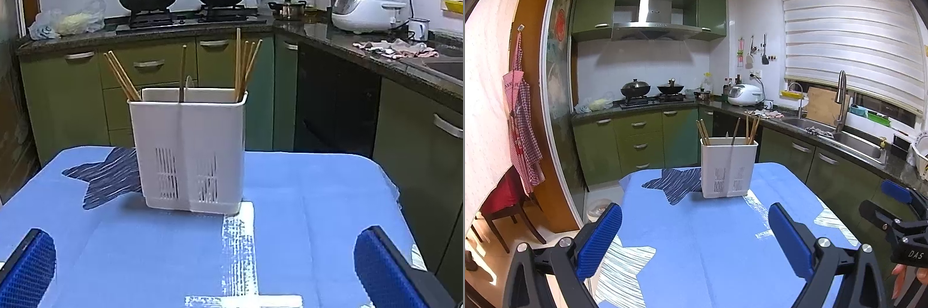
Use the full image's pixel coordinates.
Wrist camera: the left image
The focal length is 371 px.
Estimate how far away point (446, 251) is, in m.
0.743
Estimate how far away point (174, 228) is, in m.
0.468
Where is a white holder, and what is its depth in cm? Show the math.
Pixel: (188, 150)
Edges: (183, 209), (189, 88)
Span in pixels = sqrt((189 - 183)**2 + (209 - 88)**2) = 121 px
True span ~ 16.4 cm
Depth = focal length * true span / span in pixels = 371 * 16.4 / 121 = 50.3 cm
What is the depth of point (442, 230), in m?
0.763
